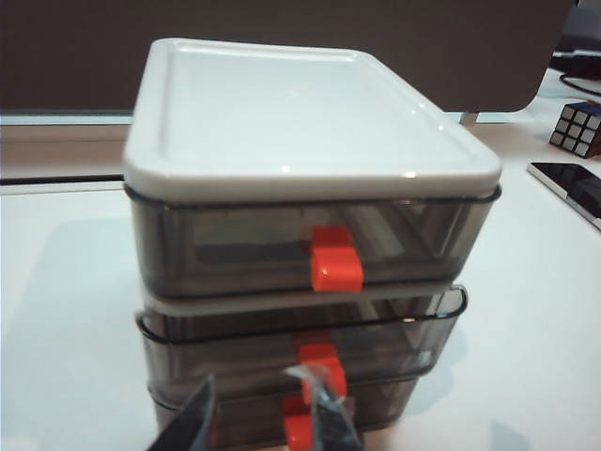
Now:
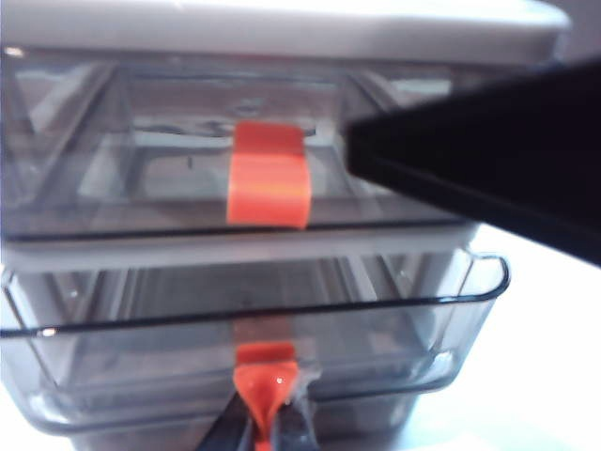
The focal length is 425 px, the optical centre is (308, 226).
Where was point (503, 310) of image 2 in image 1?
[472, 316]
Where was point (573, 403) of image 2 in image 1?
[531, 386]
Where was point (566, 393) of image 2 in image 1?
[525, 379]
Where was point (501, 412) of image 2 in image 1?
[482, 399]
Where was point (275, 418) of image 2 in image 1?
on the gripper
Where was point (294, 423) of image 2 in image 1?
on the gripper
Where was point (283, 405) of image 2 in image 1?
on the gripper
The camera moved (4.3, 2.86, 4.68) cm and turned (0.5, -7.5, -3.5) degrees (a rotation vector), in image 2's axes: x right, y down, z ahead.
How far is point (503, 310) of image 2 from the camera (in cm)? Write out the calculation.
Same point in image 1: (472, 316)
Lens distortion: small
Corrected for the turn = (472, 316) rotated by (-0.5, 7.5, 3.5) degrees = (534, 338)
Shift in x = 534 - 503 = 31 px
Pixels from centre = 534 - 308 = 226 px
Depth = (focal length * move right - pixels from centre * move ahead) / shift = (425 * 4.3 - 226 * 4.68) / 31 = (1827.5 - 1057.68) / 31 = 769.82 / 31 = 24.8 cm
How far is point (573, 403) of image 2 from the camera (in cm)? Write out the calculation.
Same point in image 1: (531, 386)
Lens distortion: small
Corrected for the turn = (531, 386) rotated by (-0.5, 7.5, 3.5) degrees = (597, 420)
Shift in x = 597 - 573 = 24 px
Pixels from centre = 597 - 308 = 289 px
Depth = (focal length * move right - pixels from centre * move ahead) / shift = (425 * 4.3 - 289 * 4.68) / 24 = (1827.5 - 1352.52) / 24 = 474.98 / 24 = 19.8 cm
